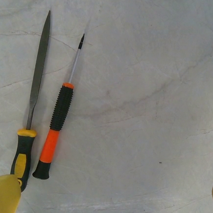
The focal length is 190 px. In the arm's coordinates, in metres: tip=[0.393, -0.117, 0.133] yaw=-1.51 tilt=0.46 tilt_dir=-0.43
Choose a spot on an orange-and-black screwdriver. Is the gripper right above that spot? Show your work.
Orange-and-black screwdriver: at (59, 117)
Where the gripper would land: (91, 141)
Offset right in the picture ≈ -0.031 m
Offset up in the picture ≈ 0.027 m
Picture right, in the arm's axes = (cos(yaw), sin(yaw)) = (cos(-1.51), sin(-1.51)) = (0.061, -0.998)
Picture up, in the arm's axes = (-sin(yaw), cos(yaw)) = (0.998, 0.061)
Move = offset right * picture right + offset up * picture up = -0.031 * (0.061, -0.998) + 0.027 * (0.998, 0.061) = (0.025, 0.033) m
Goal = tip + move = (0.393, -0.117) + (0.025, 0.033) = (0.418, -0.084) m
Distance to move = sqrt(0.025^2 + 0.033^2) = 0.041 m
Lined up (within 0.02 m)? 0.041 >= 0.02, so no
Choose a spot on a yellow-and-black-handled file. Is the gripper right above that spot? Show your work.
Yellow-and-black-handled file: at (34, 92)
Where the gripper would land: (91, 141)
Offset right in the picture ≈ -0.054 m
Offset up in the picture ≈ 0.050 m
Picture right, in the arm's axes = (cos(yaw), sin(yaw)) = (cos(-1.51), sin(-1.51)) = (0.061, -0.998)
Picture up, in the arm's axes = (-sin(yaw), cos(yaw)) = (0.998, 0.061)
Move = offset right * picture right + offset up * picture up = -0.054 * (0.061, -0.998) + 0.050 * (0.998, 0.061) = (0.047, 0.057) m
Goal = tip + move = (0.393, -0.117) + (0.047, 0.057) = (0.440, -0.060) m
Distance to move = sqrt(0.047^2 + 0.057^2) = 0.074 m
Lined up (within 0.02 m)? 0.074 >= 0.02, so no
